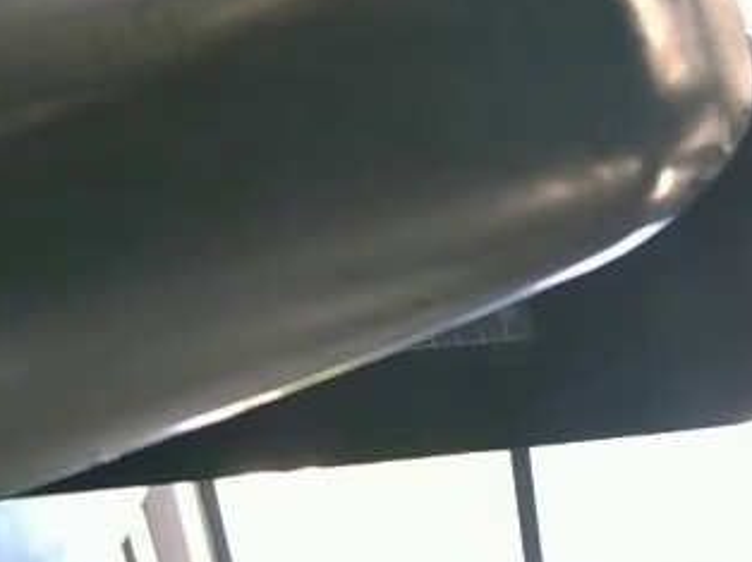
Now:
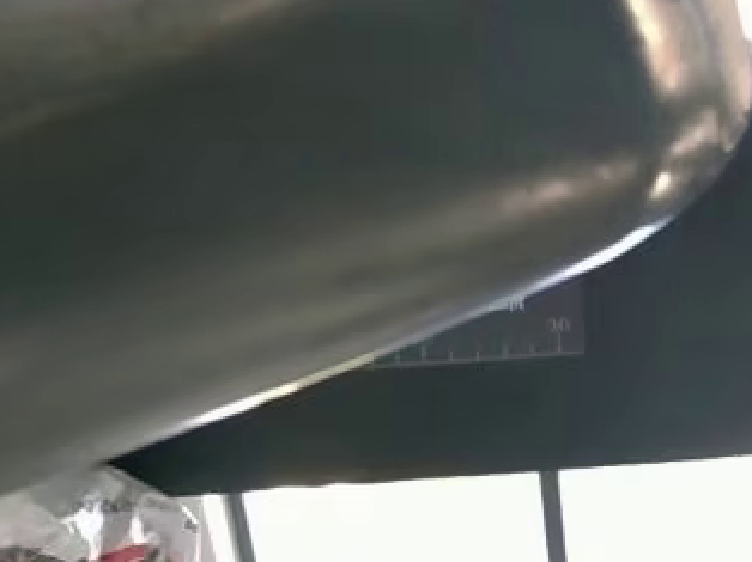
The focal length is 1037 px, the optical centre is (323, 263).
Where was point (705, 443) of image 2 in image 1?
[647, 419]
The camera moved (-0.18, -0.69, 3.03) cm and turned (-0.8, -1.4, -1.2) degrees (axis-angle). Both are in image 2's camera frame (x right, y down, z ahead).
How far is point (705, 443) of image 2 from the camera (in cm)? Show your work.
Match in image 1: (647, 419)
Lens distortion: small
Corrected for the turn = (647, 419) rotated by (0.8, 1.4, 1.2) degrees = (671, 412)
Parallax in x = 671 - 705 = -34 px
Pixels from centre = 671 - 323 = 348 px
Depth = (focal length * move right - pixels from centre * move ahead) / parallax = (1037 * (-0.18) - 348 * 3.03) / (-34) = (-186.66 - 1054.44) / (-34) = -1241.1 / (-34) = 36.5 cm
